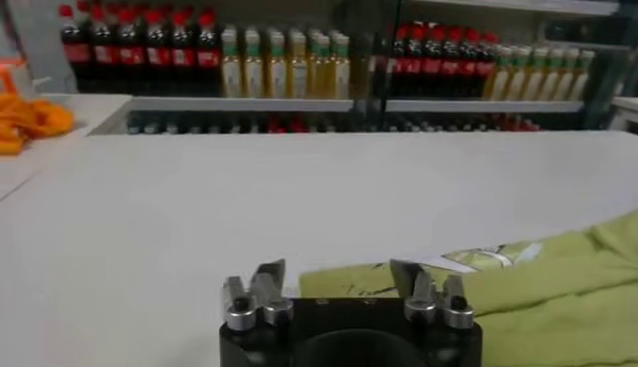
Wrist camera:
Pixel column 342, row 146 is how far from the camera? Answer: 0.573 m.
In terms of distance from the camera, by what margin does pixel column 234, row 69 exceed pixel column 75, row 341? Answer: 0.778 m.
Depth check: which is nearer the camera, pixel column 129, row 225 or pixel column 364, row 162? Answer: Pixel column 129, row 225.
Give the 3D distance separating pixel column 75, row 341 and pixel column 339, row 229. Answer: 0.245 m.
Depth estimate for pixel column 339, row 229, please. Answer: 0.366 m.
